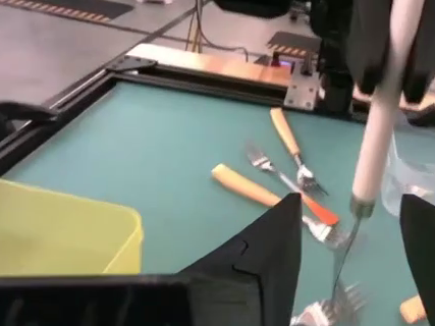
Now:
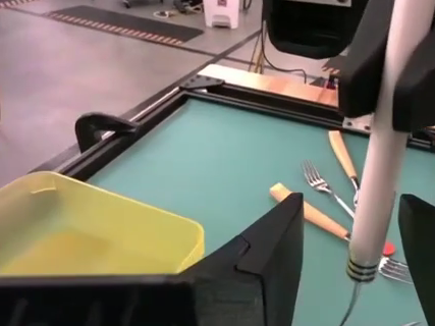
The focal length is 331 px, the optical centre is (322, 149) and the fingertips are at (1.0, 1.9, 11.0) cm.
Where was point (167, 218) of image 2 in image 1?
[98, 208]
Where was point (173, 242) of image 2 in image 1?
[108, 233]
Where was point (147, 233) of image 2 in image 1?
[77, 226]
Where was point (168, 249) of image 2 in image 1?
[102, 240]
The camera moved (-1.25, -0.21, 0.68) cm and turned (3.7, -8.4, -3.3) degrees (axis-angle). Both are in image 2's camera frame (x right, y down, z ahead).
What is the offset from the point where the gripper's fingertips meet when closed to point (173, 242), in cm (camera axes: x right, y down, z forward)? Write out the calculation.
In image 1: (108, 233)
Lens distortion: small
With the camera's turn undone = (108, 233) rotated by (-3.7, 8.4, 3.3) degrees = (164, 238)
Parallax in x = 164 - 173 = -9 px, too small to triangulate
Estimated depth: about 29.1 cm
Right of the camera: about -13.2 cm
Down from the camera: about 8.3 cm
Offset = (right, down, depth) - fingertips = (-13.2, 8.3, 29.1) - (1.0, 1.9, 11.0) = (-14.2, 6.4, 18.1) cm
Between the fingers? no
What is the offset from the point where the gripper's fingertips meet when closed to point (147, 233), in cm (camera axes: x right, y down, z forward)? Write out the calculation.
In image 1: (77, 226)
Lens distortion: small
With the camera's turn undone = (77, 226) rotated by (-3.7, 8.4, 3.3) degrees = (138, 229)
Parallax in x = 138 - 147 = -9 px, too small to triangulate
Estimated depth: about 29.8 cm
Right of the camera: about -16.0 cm
Down from the camera: about 7.6 cm
Offset = (right, down, depth) - fingertips = (-16.0, 7.6, 29.8) - (1.0, 1.9, 11.0) = (-17.0, 5.7, 18.8) cm
Between the fingers? no
